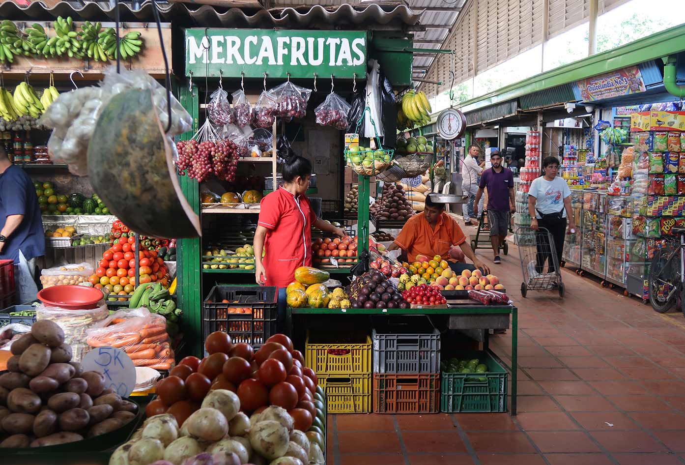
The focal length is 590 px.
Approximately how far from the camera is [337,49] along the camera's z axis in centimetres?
498

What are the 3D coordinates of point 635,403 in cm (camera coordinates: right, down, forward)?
(232, 136, 469)

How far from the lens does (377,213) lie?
11.1 m

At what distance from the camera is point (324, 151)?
6.91 m

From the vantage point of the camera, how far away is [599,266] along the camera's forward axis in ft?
30.3

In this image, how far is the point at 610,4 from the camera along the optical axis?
920cm

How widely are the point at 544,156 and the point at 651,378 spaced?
8.66 meters

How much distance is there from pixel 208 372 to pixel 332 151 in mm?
4824

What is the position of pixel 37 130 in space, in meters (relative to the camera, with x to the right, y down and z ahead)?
(-3.39, -1.12, 6.57)

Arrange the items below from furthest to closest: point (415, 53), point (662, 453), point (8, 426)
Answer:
point (415, 53)
point (662, 453)
point (8, 426)

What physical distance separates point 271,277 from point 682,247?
194 inches

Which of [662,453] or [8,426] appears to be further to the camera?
[662,453]

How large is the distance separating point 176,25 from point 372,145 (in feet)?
6.32

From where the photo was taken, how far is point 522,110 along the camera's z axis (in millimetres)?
13102

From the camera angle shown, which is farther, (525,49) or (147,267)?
(525,49)

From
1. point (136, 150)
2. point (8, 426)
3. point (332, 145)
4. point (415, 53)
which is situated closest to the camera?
point (136, 150)

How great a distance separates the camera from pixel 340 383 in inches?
179

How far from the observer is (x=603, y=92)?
9406 millimetres

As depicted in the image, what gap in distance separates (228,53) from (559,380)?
402 cm

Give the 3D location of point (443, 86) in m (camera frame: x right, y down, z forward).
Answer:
(3.71, -5.36, 21.73)

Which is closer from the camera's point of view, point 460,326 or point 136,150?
point 136,150

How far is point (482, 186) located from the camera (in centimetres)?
1078

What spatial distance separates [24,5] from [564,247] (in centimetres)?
906
